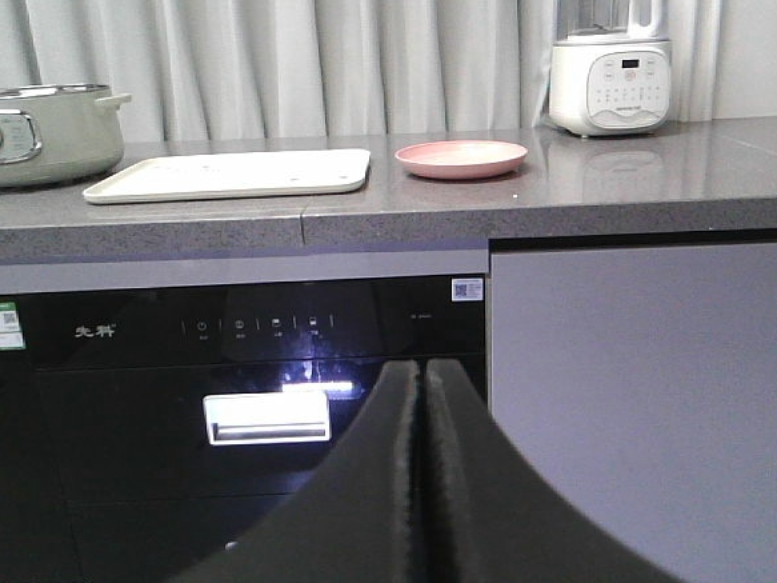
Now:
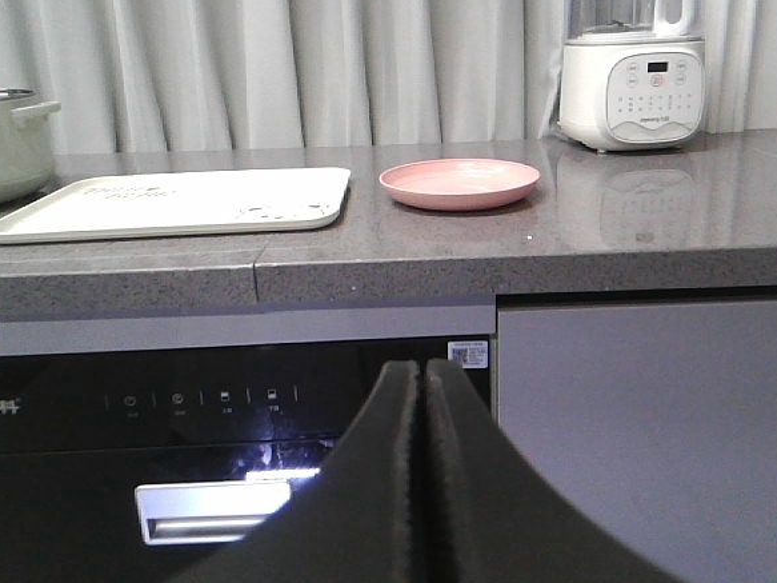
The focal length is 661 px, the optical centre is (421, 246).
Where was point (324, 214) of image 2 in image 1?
[352, 181]
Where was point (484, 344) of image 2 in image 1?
[480, 281]
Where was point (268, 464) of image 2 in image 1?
[309, 378]
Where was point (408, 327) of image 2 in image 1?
[420, 266]
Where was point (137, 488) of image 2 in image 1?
[205, 398]
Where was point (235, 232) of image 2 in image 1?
[281, 195]
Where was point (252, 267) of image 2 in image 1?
[300, 217]
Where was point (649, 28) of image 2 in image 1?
[624, 31]
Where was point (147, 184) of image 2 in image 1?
[200, 163]
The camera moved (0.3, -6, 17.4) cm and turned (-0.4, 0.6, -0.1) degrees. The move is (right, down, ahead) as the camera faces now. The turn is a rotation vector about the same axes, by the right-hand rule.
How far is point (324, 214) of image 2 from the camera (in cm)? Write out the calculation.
Same point in image 1: (352, 181)
Lens distortion: small
With the camera's turn undone = (352, 181) rotated by (0.4, -0.6, 0.1) degrees = (345, 176)
Parallax in y = 176 - 214 = -38 px
Pixels from centre = 176 - 246 = -70 px
Depth = (focal length * move down - pixels from centre * move ahead) / parallax = (661 * (-6) - (-70) * 17.4) / (-38) = (-3966 - (-1218)) / (-38) = -2748 / (-38) = 72.3 cm
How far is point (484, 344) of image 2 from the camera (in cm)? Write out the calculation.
Same point in image 1: (480, 281)
Lens distortion: small
With the camera's turn undone = (480, 281) rotated by (0.4, -0.6, 0.1) degrees = (473, 276)
Parallax in y = 276 - 344 = -68 px
Pixels from centre = 276 - 246 = 30 px
Depth = (focal length * move down - pixels from centre * move ahead) / parallax = (661 * (-6) - 30 * 17.4) / (-68) = (-3966 - 522) / (-68) = -4488 / (-68) = 66.0 cm
